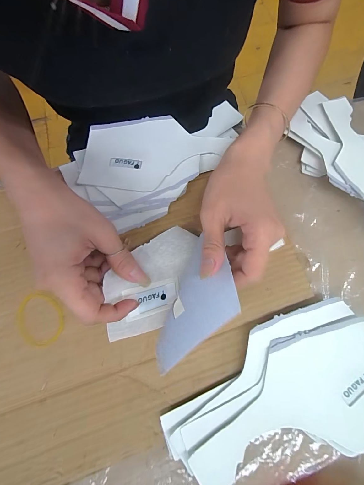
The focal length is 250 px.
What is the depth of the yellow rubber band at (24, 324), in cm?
24.0
